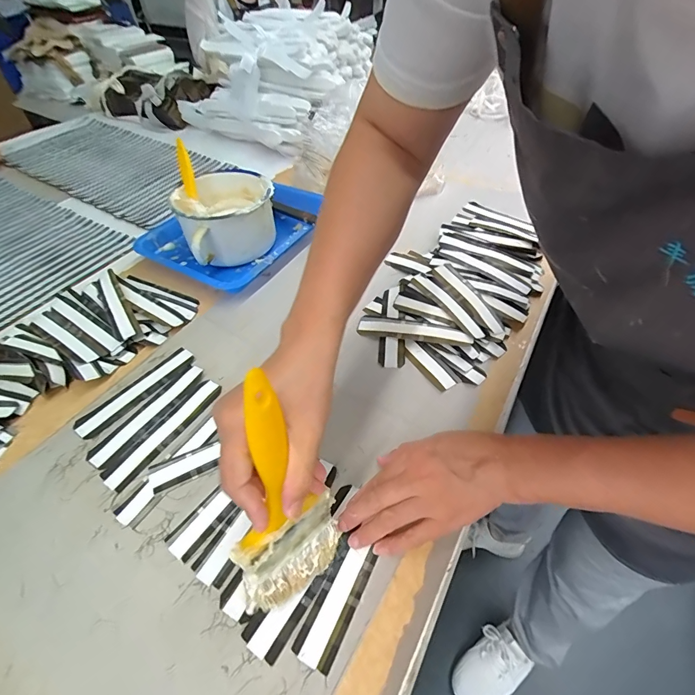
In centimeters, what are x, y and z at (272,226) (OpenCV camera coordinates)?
(-11.6, -18.8, 60.6)

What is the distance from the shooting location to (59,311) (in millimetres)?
520

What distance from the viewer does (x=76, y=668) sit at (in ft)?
0.917

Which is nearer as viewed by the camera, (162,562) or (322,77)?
(162,562)

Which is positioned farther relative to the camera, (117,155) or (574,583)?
(117,155)

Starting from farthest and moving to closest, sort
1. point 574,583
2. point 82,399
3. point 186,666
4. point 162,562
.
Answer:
point 574,583
point 82,399
point 162,562
point 186,666

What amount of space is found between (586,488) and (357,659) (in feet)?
0.671

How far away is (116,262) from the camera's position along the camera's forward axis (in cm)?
60.5

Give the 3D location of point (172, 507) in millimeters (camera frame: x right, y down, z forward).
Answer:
(-161, 147, 361)

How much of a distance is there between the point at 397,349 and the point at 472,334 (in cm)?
9.3

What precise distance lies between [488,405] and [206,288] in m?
0.412

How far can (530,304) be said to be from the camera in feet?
1.670

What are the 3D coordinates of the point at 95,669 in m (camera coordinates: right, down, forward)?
(-0.180, 0.230, 0.279)

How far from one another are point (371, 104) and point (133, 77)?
91.9cm

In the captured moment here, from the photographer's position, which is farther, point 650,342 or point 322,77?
point 322,77

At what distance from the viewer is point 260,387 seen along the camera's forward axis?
0.222 m

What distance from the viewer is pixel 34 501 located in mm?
368

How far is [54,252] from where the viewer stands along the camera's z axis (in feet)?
2.238

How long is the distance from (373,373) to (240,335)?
18.4 cm

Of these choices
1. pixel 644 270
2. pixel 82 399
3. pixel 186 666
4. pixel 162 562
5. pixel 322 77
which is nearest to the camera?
pixel 644 270

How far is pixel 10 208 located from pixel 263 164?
476 millimetres

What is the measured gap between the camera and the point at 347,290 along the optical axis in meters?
0.300

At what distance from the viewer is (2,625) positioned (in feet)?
0.981
